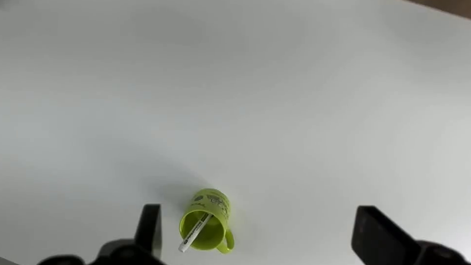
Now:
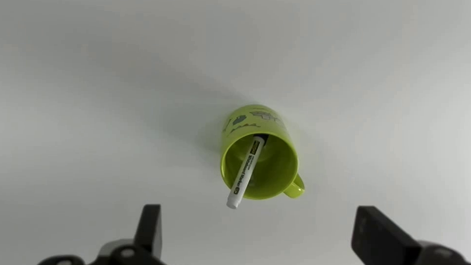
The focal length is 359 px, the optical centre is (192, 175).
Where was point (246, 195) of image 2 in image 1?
[192, 245]
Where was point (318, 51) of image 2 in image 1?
[254, 166]
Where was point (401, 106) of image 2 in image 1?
[304, 208]
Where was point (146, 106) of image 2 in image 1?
[147, 176]
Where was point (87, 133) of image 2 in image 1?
[108, 185]
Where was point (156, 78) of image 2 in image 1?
[156, 161]
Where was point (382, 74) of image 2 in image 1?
[292, 187]
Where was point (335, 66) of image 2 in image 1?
[264, 177]
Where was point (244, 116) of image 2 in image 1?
[202, 197]
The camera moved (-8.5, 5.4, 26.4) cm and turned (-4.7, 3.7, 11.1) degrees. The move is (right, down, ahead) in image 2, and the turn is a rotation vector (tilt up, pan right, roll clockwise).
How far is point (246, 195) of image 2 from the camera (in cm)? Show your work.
Same point in image 1: (192, 245)
Lens distortion: small
Without the rotation = (192, 245) rotated by (4.7, -3.7, -11.1) degrees = (180, 216)
Disparity in x = 180 - 246 = -66 px
Pixels from centre = 180 - 192 = -12 px
Depth = (focal length × move right - pixels from centre × move ahead) / disparity = (359 × (-8.5) - (-12) × 26.4) / (-66) = (-3051.5 - (-316.8)) / (-66) = -2734.7 / (-66) = 41.4 cm
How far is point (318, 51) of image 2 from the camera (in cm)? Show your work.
Same point in image 1: (254, 166)
Lens distortion: small
Without the rotation = (254, 166) rotated by (4.7, -3.7, -11.1) degrees = (225, 127)
Disparity in x = 225 - 318 = -93 px
Pixels from centre = 225 - 192 = 33 px
Depth = (focal length × move right - pixels from centre × move ahead) / disparity = (359 × (-8.5) - 33 × 26.4) / (-93) = (-3051.5 - 871.2) / (-93) = -3922.7 / (-93) = 42.2 cm
